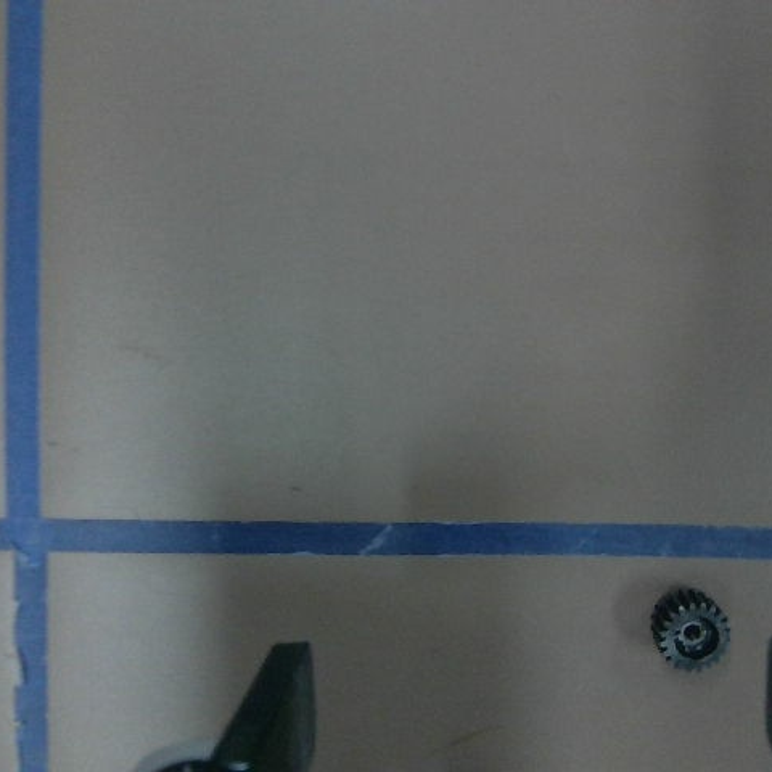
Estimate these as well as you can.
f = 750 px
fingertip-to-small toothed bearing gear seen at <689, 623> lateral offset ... Right by 5.0 cm.
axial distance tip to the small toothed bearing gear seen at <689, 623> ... 6.1 cm.
